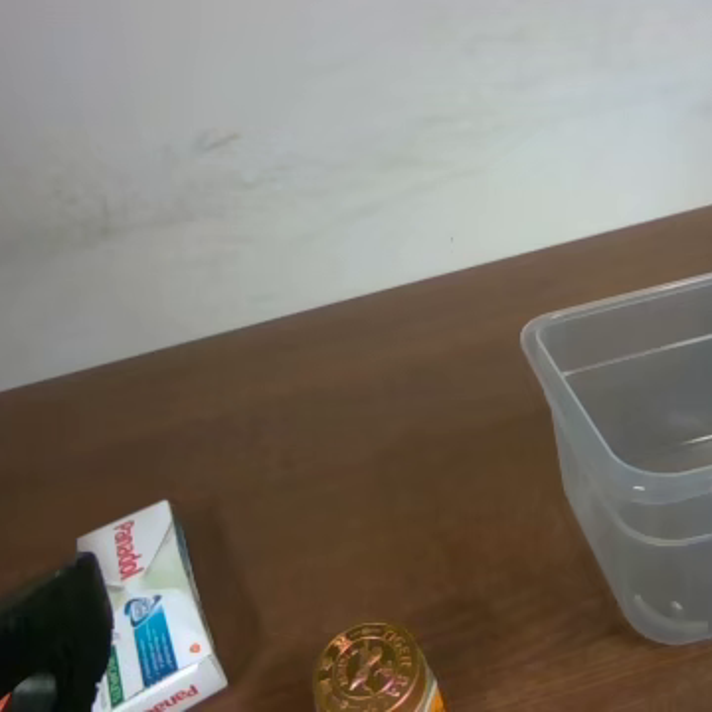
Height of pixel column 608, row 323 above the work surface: 9.1 cm
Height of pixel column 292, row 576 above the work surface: 0.0 cm
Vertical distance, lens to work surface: 24.7 cm
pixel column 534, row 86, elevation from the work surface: 15.2 cm
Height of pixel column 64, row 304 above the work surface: 6.5 cm
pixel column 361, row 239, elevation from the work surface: 5.4 cm
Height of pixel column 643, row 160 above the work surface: 6.2 cm
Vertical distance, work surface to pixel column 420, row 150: 12.1 cm
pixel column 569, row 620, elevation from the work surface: 0.0 cm
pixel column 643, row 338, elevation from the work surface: 7.8 cm
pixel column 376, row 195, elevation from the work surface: 9.1 cm
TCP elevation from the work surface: 17.2 cm
